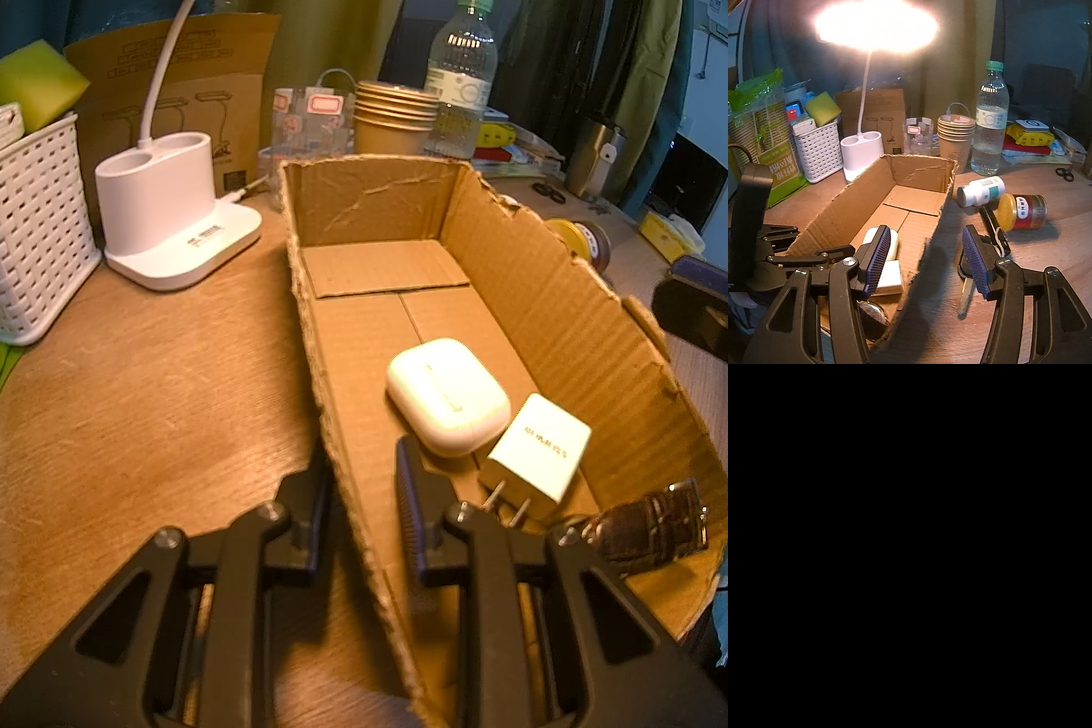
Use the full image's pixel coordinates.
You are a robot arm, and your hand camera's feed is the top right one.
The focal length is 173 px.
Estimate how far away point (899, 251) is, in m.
0.211
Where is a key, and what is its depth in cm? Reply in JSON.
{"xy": [967, 291], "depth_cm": 16.0}
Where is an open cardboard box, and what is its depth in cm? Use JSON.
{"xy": [862, 202], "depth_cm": 24.1}
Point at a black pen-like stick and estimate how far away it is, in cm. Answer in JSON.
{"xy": [994, 228], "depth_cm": 21.9}
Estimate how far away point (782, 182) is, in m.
0.259
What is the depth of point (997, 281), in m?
0.067
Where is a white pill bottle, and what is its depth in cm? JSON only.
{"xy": [980, 192], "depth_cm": 25.9}
